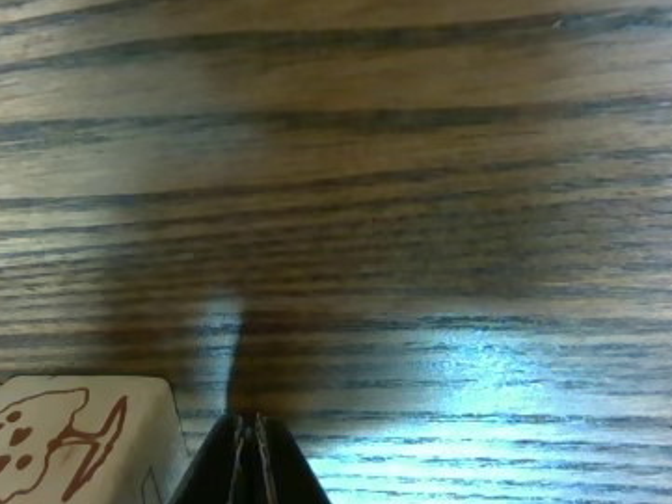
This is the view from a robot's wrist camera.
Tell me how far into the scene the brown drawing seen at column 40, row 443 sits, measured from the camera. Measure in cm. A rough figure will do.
8

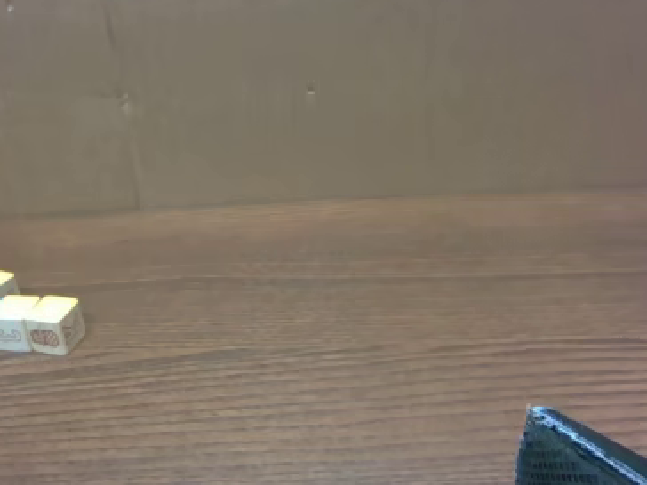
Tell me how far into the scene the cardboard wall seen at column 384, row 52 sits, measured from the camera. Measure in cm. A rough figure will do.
56

